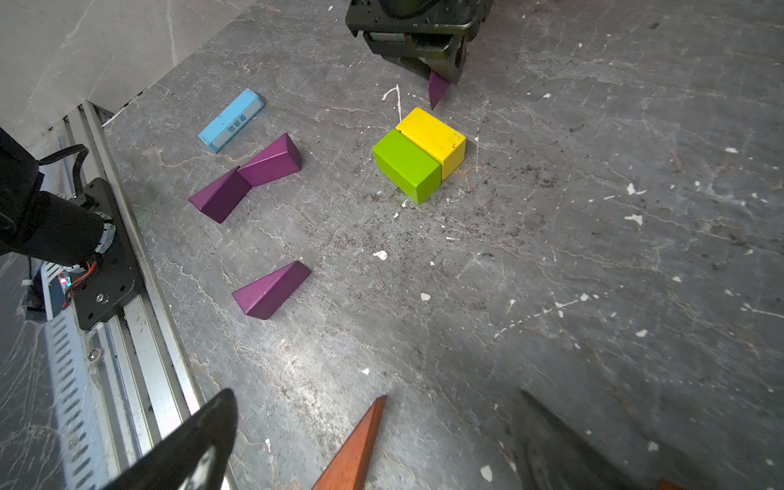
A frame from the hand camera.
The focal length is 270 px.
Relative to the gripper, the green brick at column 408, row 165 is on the right.
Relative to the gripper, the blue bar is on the left.
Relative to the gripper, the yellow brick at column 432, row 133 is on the right.
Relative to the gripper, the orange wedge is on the left.
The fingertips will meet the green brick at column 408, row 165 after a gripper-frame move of 2 centimetres right, 4 centimetres up and 18 centimetres forward.
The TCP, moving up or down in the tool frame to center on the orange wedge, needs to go 9 centimetres down.
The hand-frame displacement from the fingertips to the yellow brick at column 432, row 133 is 5 centimetres right, 6 centimetres up and 20 centimetres forward.
